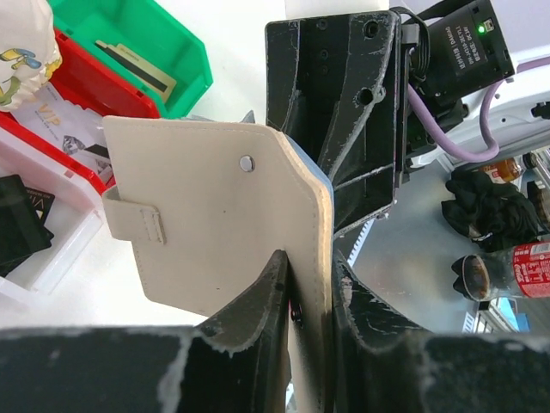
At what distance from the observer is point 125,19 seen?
0.512 m

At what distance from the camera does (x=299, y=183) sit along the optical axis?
114mm

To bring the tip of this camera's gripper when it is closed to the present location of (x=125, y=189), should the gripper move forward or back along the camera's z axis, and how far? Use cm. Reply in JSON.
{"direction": "forward", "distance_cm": 2.9}

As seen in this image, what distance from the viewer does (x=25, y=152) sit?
1.234ft

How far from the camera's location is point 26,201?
1.363 ft

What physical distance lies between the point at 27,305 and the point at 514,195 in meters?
0.995

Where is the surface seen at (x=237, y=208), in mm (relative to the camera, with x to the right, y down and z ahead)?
(-14, 1, 148)

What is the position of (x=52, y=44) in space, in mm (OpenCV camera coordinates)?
(-179, -131, 320)

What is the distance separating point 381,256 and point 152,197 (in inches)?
23.47

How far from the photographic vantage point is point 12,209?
408mm

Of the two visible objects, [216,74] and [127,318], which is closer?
[127,318]

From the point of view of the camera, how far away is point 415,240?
2.521 feet

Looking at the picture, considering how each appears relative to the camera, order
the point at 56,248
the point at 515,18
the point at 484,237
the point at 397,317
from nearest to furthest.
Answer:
the point at 397,317
the point at 56,248
the point at 515,18
the point at 484,237

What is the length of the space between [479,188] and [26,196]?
86.4cm

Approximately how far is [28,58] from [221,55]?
1.190 feet

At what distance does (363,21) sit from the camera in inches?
6.81

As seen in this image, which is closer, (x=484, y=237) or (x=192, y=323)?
(x=192, y=323)

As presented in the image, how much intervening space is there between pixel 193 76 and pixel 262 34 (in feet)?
0.692

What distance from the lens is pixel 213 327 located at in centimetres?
7.6

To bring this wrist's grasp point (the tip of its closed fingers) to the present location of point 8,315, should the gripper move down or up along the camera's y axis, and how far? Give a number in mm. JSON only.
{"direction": "down", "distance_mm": 88}

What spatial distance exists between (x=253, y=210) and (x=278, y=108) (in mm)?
73

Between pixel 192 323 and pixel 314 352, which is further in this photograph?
pixel 192 323

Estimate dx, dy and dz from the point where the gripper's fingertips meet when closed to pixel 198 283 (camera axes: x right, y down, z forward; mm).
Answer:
(-50, 17, 33)

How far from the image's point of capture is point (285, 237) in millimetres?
128

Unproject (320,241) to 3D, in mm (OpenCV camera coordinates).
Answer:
(14, 10, 109)

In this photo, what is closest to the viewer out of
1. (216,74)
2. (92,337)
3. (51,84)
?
(92,337)

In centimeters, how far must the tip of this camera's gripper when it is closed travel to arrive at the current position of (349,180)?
5.0
